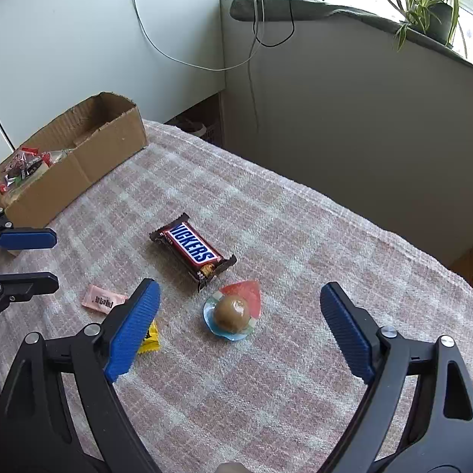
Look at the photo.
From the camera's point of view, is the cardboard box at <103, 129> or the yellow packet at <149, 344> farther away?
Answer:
cardboard box
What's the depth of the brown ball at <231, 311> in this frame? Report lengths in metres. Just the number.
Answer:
0.153
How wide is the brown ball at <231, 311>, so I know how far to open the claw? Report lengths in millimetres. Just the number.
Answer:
25
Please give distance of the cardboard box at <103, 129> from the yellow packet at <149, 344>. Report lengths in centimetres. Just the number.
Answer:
23.2
